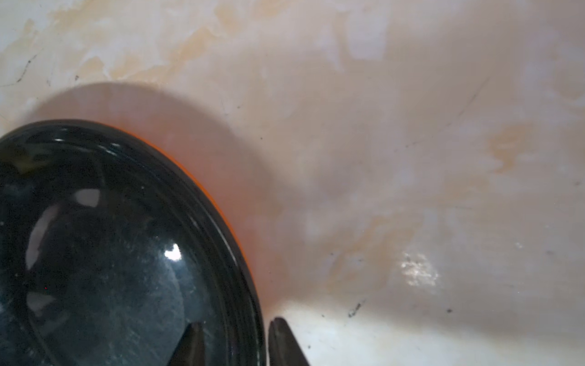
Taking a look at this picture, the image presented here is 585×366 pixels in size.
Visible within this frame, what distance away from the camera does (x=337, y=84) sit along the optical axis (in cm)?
11.3

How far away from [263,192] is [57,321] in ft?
0.386

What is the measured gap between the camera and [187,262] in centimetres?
11.9

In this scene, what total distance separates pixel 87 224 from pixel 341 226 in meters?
0.107

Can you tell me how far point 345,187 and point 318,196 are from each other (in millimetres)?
10

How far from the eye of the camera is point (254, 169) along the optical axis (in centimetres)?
12.1

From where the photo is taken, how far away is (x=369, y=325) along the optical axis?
0.130 m

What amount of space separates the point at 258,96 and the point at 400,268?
0.080m

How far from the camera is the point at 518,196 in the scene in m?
0.117

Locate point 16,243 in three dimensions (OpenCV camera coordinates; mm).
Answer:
(-131, 27, 126)

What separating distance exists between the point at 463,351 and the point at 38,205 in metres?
0.180

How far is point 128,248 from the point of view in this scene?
0.399 ft

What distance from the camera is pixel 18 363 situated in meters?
0.133

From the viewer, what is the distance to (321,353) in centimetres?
13.4

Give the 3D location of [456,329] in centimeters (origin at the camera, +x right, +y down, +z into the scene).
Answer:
(5.7, 4.9, 12.7)

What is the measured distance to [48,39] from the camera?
0.116 m

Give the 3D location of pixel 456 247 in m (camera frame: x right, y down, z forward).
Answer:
(0.055, 0.020, 0.122)

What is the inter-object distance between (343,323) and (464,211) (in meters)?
0.059
